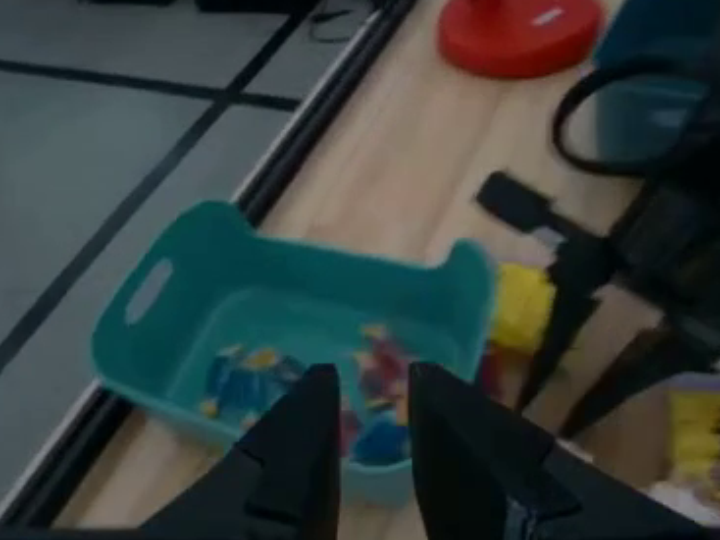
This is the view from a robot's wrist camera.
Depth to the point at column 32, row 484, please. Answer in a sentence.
The point at column 32, row 484 appears at a camera distance of 34.6 centimetres.
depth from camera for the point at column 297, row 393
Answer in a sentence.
The point at column 297, row 393 is at a depth of 9.0 centimetres.
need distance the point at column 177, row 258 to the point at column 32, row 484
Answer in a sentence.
distance from the point at column 177, row 258 to the point at column 32, row 484 is roughly 15.7 centimetres
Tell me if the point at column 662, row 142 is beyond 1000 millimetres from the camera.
No.
